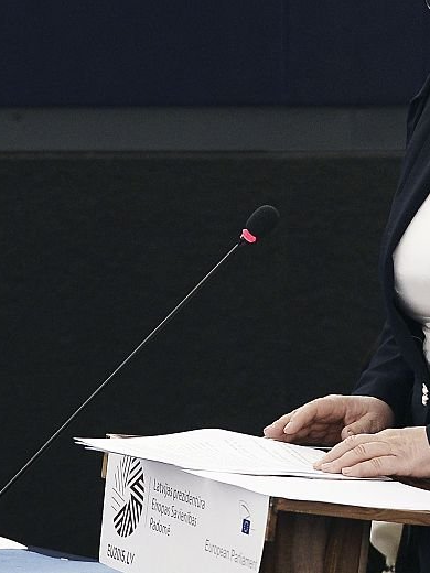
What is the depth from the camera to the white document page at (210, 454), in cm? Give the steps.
Edge pixels: (75, 438), (321, 460)
Real span parallel to the image plane ≈ 25.3 cm
Span in pixels = √((321 - 75)² + (460 - 438)²) = 247 px
Focal length ≈ 10660 px
Distance = focal length · real span / span in pixels = 10660 · 25.3 / 247 = 1091.9 cm
